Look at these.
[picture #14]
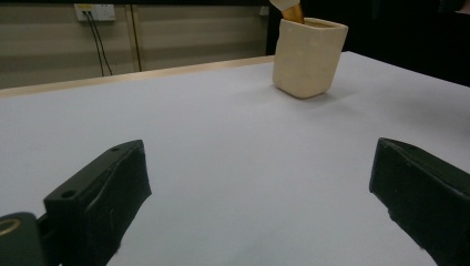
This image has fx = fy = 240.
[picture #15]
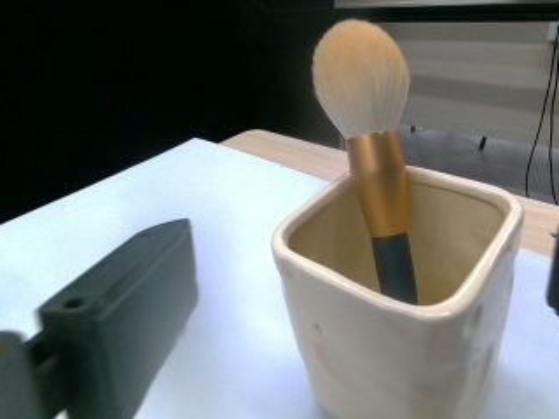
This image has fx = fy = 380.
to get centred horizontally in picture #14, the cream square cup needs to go left.
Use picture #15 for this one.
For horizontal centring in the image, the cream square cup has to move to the left.
